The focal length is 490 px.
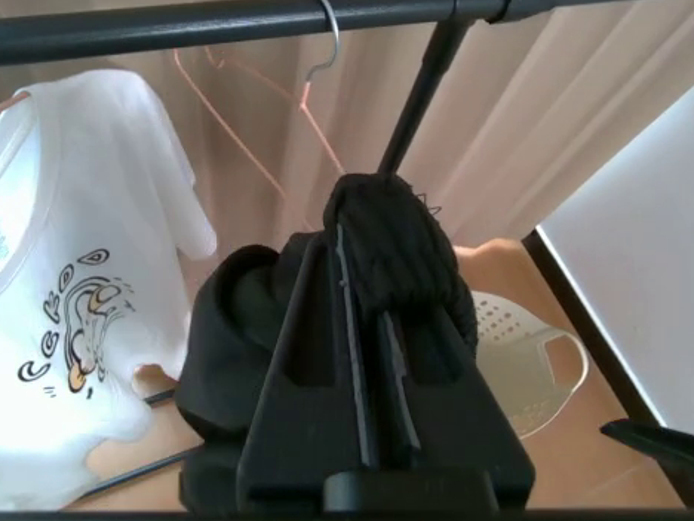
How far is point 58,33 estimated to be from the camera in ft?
0.754

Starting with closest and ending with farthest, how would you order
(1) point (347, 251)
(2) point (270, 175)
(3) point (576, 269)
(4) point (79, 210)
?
(1) point (347, 251), (4) point (79, 210), (2) point (270, 175), (3) point (576, 269)

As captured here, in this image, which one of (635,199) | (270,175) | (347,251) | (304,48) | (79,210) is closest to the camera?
(347,251)

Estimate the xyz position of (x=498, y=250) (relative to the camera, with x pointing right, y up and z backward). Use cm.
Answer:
(55.2, 3.9, -180.2)

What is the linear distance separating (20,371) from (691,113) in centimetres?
141.0

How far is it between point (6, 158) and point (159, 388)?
3.492ft

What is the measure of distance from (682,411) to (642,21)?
3.751 feet

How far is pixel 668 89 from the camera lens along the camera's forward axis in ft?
3.567

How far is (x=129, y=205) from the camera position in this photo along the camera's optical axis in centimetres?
52.7

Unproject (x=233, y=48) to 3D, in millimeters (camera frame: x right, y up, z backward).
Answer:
(-138, 259, -584)

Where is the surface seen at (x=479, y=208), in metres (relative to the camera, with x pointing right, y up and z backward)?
(0.367, 0.144, -1.367)

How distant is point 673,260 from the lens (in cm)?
132.0

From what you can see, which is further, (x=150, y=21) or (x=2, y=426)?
(x=2, y=426)

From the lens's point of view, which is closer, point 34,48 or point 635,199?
point 34,48

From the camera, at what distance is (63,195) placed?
422mm

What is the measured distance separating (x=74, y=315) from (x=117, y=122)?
25.5 centimetres

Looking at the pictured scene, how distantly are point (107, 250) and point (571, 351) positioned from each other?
1109 mm

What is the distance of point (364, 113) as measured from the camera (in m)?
0.803

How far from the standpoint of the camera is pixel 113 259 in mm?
556

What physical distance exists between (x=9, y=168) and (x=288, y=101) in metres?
0.392

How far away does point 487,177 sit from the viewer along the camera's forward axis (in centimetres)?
118.6

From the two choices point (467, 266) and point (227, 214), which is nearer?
point (227, 214)

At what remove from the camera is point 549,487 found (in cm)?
145.0
